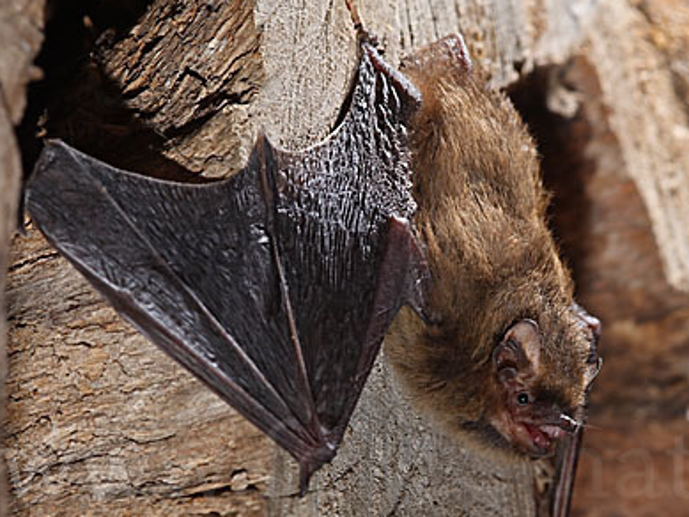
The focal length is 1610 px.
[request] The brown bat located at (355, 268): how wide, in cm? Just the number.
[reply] 7.3
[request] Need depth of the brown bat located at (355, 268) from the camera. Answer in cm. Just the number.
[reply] 20.2
